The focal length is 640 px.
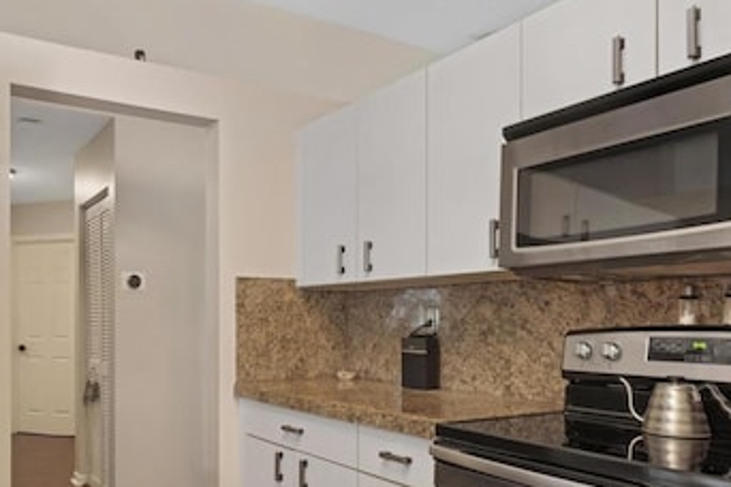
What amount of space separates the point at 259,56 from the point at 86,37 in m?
0.92

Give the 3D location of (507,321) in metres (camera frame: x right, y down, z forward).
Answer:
(0.51, 0.30, 2.54)

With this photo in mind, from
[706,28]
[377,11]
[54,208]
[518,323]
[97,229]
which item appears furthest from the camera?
[54,208]

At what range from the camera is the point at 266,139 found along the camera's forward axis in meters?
3.10

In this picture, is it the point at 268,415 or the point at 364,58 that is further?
the point at 364,58

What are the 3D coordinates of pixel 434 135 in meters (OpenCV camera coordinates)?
(0.22, -0.37, 2.40)

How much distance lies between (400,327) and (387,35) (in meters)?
1.77

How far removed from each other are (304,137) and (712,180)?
1.80m

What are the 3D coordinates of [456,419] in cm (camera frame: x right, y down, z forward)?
(25, 52, 190)

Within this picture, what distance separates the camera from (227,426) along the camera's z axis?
9.21 ft

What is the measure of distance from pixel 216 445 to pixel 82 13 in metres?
2.05

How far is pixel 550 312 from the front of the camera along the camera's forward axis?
2405mm

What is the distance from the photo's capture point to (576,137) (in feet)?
6.28

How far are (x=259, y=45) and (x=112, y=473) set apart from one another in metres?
2.65

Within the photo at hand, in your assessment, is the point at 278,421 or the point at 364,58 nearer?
the point at 278,421

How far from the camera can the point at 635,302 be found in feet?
7.17

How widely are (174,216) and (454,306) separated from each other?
2155mm

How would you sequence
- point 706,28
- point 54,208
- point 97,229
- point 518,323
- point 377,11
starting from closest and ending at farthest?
point 706,28
point 518,323
point 377,11
point 97,229
point 54,208

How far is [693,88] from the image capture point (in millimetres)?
1704

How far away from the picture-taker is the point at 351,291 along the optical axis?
323 cm

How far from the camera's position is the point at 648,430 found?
1.68 metres

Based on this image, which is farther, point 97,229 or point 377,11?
point 97,229

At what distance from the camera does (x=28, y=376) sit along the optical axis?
6291 millimetres
